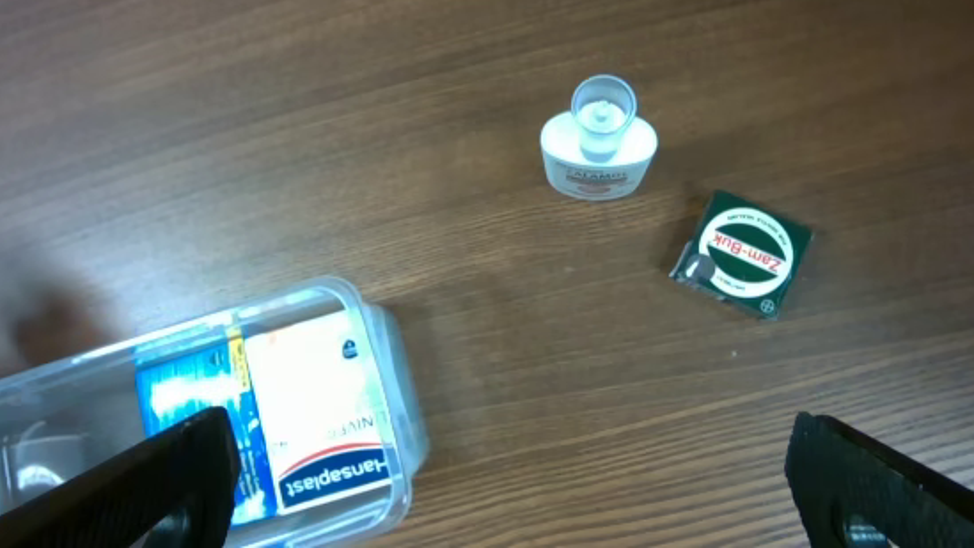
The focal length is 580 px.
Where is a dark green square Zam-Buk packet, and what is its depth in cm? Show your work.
Pixel: (742, 254)
Opposite edges: (696, 234), (793, 277)
Span in the image = √((793 - 696)² + (277 - 234)²) = 106 px
True span ≈ 6.3 cm
Distance from the camera = focal length × true span / span in the image = 580 × 6.3 / 106 = 34.5 cm
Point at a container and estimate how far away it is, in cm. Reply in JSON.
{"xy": [293, 359], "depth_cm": 35.3}
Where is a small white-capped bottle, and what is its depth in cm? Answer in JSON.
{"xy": [596, 139], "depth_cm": 28.5}
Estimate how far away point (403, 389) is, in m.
0.379
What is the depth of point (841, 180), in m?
0.389
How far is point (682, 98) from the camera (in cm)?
40.9
